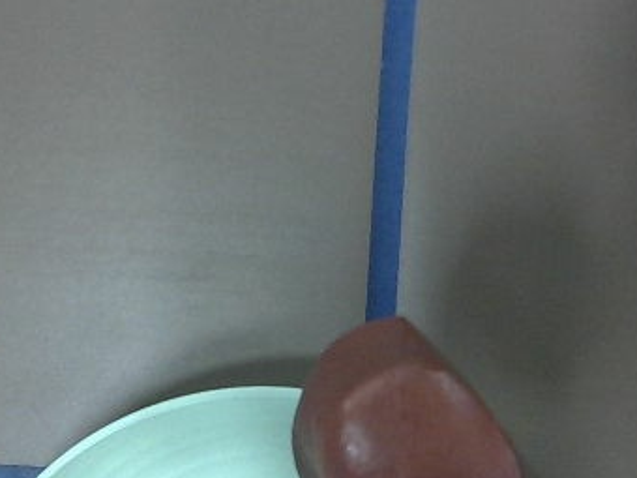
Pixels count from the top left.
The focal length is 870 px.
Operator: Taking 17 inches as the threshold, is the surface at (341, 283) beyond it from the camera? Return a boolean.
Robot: false
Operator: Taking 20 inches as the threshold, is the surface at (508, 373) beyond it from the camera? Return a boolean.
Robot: false
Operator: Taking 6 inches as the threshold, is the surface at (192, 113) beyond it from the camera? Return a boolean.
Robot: true
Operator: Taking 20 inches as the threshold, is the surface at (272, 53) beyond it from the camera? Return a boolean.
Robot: false
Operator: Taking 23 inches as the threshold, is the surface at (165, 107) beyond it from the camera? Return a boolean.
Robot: false
